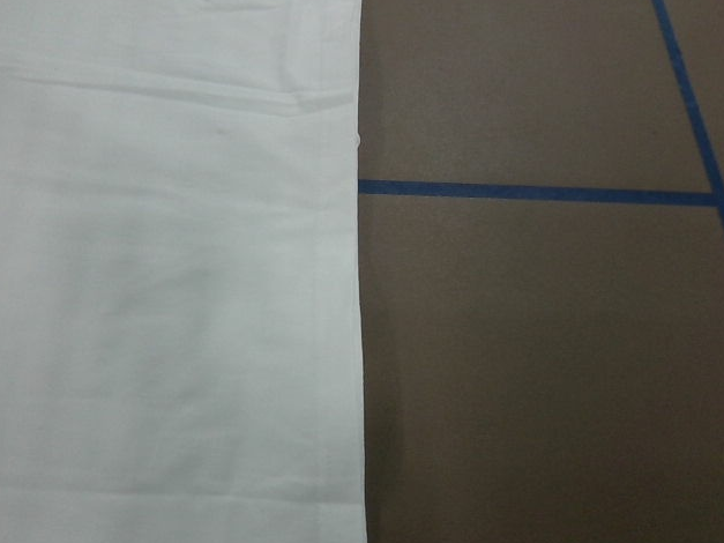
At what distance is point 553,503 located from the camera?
0.260 meters

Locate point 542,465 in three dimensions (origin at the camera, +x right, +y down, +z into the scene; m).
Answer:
(0.090, 0.097, 0.267)

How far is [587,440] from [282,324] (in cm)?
16.8

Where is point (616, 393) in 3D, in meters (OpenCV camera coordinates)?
(0.135, 0.065, 0.285)

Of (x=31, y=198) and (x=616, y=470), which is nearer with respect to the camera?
(x=616, y=470)

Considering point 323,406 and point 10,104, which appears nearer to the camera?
point 323,406

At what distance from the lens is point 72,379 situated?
0.866 feet

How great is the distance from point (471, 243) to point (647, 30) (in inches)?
9.52

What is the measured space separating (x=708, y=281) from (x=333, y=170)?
9.19 inches

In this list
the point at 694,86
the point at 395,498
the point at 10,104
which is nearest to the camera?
the point at 395,498

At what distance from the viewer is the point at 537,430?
27.4 centimetres

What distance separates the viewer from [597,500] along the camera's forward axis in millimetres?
262

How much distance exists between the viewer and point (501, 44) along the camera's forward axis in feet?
1.261

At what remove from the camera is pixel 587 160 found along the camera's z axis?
348 mm

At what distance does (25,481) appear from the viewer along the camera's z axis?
0.244 m

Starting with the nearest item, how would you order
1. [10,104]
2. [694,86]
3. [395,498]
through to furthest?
[395,498]
[10,104]
[694,86]

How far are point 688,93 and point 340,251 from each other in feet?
0.928

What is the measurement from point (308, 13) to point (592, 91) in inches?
8.20

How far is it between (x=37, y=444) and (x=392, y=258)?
0.200m

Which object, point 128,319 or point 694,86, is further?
point 694,86

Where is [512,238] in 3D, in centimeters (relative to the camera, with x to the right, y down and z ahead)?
(8.9, -2.0, 31.8)

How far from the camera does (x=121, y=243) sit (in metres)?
0.294

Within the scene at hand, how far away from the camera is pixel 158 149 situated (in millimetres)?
320
